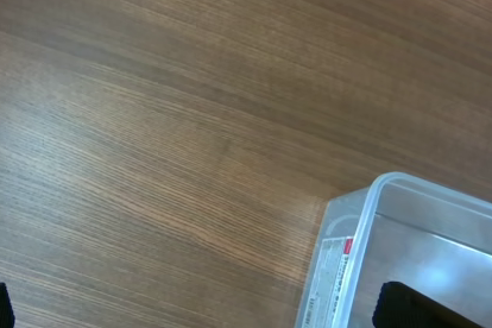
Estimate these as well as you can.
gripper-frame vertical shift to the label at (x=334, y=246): down 13.0 cm
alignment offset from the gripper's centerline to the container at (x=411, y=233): right 21.1 cm, then down 15.5 cm
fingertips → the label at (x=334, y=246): 25.4 cm
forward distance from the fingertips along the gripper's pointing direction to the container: 23.8 cm
